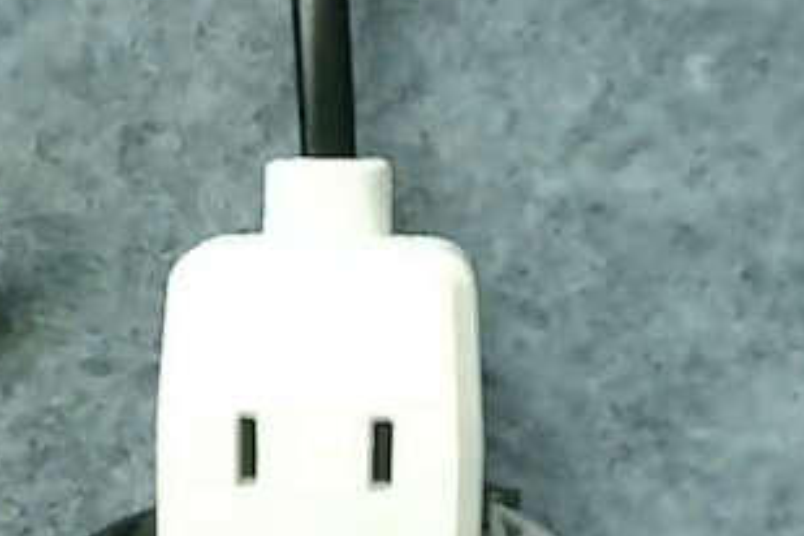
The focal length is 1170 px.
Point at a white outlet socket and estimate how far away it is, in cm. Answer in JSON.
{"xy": [316, 404], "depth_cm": 10.3}
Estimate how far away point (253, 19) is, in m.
0.119
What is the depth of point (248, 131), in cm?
12.0
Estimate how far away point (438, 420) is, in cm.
10.1
